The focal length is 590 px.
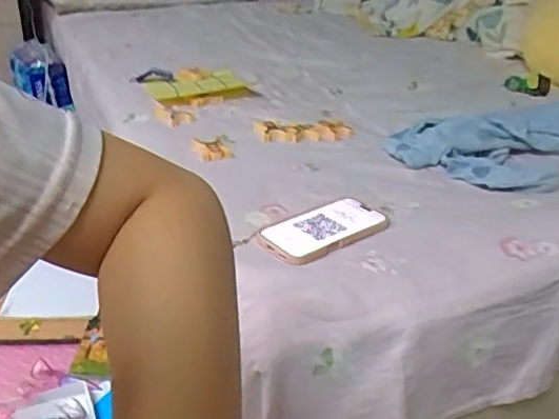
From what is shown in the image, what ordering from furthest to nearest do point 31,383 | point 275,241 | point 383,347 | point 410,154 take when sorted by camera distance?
point 31,383 > point 410,154 > point 275,241 > point 383,347

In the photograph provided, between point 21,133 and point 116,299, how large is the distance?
0.083 meters

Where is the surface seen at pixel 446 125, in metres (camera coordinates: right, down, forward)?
(0.275, -0.138, 0.983)

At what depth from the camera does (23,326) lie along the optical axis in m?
1.221

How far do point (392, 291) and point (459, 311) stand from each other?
7.3 centimetres

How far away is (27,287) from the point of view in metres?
1.259

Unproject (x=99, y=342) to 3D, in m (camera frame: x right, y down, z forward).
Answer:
(-0.364, 0.270, 1.177)

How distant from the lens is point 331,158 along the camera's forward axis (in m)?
0.902

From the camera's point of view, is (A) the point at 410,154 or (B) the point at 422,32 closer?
(A) the point at 410,154

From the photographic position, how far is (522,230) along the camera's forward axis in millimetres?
732

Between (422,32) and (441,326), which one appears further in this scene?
(422,32)

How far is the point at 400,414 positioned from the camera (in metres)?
0.636

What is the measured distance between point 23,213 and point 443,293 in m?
0.498

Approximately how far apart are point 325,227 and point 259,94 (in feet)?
1.788

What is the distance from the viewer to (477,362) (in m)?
0.664

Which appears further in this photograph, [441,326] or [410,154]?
[410,154]

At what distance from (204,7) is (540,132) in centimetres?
140.0

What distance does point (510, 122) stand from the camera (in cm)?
95.1

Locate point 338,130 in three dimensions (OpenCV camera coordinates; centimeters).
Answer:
(9.9, -13.4, 99.6)

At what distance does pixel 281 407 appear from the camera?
61.8cm

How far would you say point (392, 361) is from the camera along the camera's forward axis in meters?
0.621

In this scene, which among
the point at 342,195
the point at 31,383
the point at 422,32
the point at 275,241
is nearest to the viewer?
the point at 275,241

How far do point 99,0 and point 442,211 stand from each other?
5.123 ft
